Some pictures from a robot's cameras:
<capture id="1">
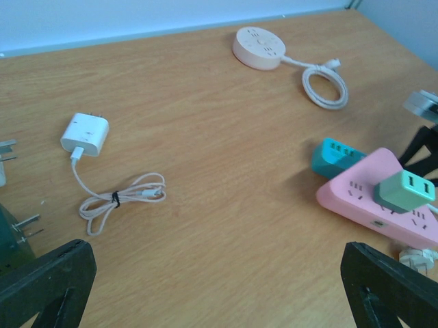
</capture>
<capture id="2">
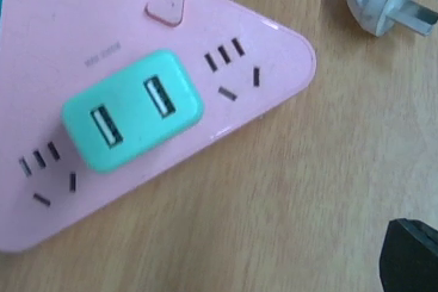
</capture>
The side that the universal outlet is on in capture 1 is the right.
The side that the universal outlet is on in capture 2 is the left.
